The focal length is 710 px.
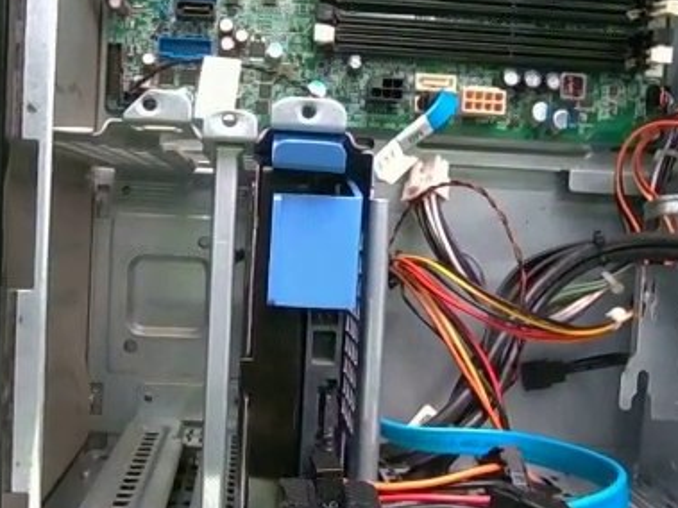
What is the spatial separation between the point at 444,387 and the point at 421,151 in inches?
4.24

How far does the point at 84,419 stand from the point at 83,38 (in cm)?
15.5

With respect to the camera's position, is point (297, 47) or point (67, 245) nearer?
point (67, 245)

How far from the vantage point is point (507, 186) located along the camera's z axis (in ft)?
1.061

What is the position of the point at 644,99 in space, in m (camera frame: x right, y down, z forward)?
(0.133, -0.068, 0.317)

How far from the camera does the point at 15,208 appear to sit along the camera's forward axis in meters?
0.145

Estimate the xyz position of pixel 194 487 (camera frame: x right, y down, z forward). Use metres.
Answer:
(-0.051, 0.081, 0.245)

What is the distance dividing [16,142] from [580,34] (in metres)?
0.245

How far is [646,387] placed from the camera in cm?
28.2

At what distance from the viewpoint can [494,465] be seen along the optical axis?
180 millimetres

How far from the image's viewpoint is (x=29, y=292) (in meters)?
0.147

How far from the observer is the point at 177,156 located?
22.8cm

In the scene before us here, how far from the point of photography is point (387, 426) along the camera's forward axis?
0.724ft

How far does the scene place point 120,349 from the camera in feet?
1.018

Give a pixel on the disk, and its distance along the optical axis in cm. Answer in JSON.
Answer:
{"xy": [317, 319], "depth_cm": 16.9}

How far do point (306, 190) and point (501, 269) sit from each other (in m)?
0.181

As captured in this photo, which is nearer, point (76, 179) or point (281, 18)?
point (76, 179)

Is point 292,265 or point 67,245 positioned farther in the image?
point 67,245
